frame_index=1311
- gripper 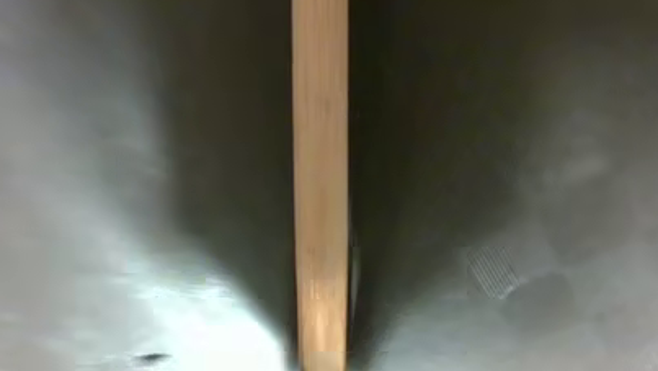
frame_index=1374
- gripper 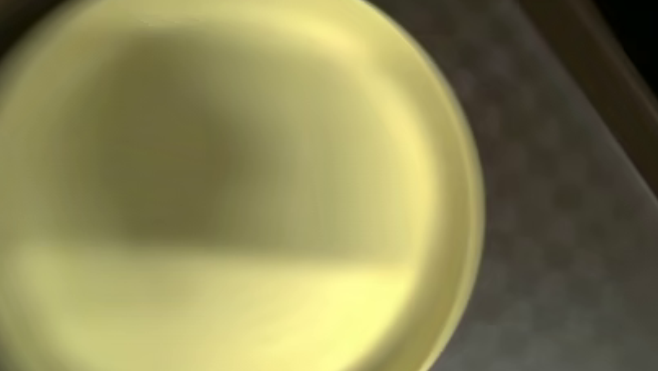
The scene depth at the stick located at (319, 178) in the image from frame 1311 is 8 cm.
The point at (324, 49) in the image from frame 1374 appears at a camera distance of 22 cm.
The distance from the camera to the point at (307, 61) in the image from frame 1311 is 8 cm.
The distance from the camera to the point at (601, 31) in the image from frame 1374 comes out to 22 cm.
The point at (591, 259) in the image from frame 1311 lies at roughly 9 cm from the camera.
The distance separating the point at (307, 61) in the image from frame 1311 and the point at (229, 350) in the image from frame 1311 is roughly 6 cm.
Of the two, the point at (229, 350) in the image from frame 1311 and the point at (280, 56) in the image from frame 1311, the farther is the point at (229, 350) in the image from frame 1311.
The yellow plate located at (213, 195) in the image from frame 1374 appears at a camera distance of 21 cm.
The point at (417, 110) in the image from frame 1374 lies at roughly 21 cm from the camera.
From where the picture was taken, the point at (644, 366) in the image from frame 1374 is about 21 cm away.
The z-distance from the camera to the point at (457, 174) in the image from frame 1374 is 21 cm.
